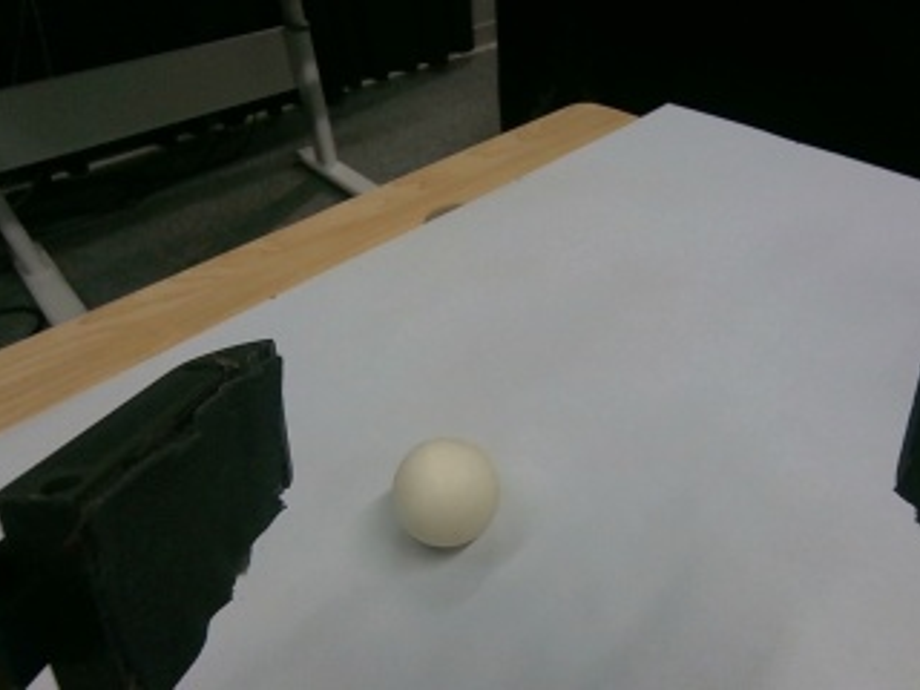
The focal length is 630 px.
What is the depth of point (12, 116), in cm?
133.7
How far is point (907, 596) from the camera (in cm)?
22.4
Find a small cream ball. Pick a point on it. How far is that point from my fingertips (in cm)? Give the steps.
Where the fingertips would meet: pixel (587, 387), depth ≈ 11.4 cm
Small cream ball: pixel (444, 487), depth ≈ 21.8 cm
Ahead = object depth - fingertip depth = 21.8 - 11.4 = 10.4 cm
Right of the fingertips ≈ -4.1 cm
Down from the fingertips ≈ 4.2 cm
Total distance = √(ahead² + right² + down²) = √(10.4² + (-4.1)² + 4.2²) = 11.9 cm
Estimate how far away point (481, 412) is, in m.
0.291
